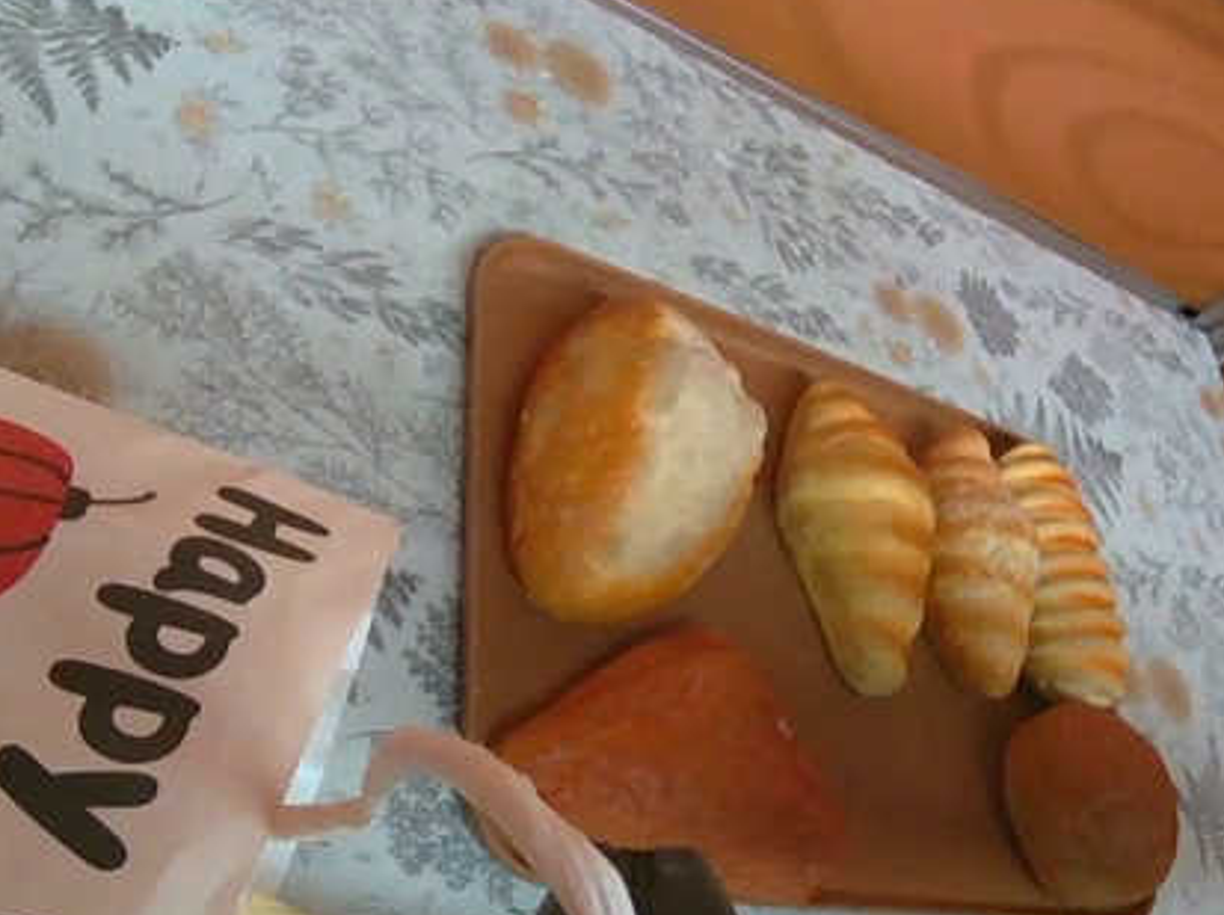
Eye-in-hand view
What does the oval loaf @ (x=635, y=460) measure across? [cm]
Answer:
9.1
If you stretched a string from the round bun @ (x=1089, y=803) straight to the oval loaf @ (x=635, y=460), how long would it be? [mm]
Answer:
269
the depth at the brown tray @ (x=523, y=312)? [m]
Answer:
0.483
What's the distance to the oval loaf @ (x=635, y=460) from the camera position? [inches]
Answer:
16.2
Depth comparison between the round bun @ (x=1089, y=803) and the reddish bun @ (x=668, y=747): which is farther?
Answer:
round bun
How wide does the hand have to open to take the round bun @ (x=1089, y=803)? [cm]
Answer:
8.2
